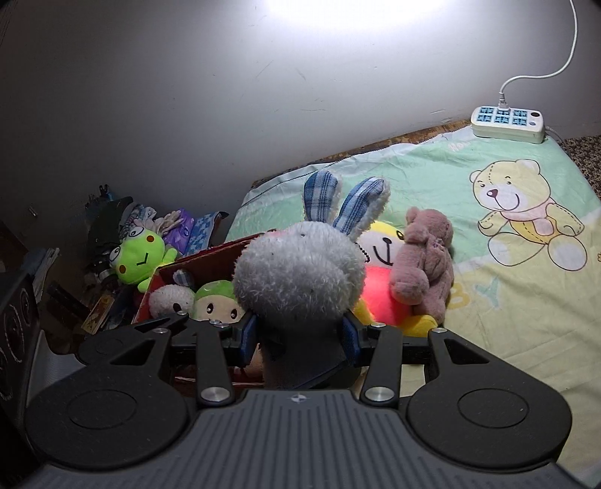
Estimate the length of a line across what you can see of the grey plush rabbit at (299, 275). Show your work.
Physical size ≈ 6.2 cm
Opposite edges: (238, 259), (361, 293)
Apparent size = √((361 - 238)² + (293 - 259)²) = 128 px
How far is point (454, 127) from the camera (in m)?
0.549
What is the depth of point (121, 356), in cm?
6.6
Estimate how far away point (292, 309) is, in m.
0.120
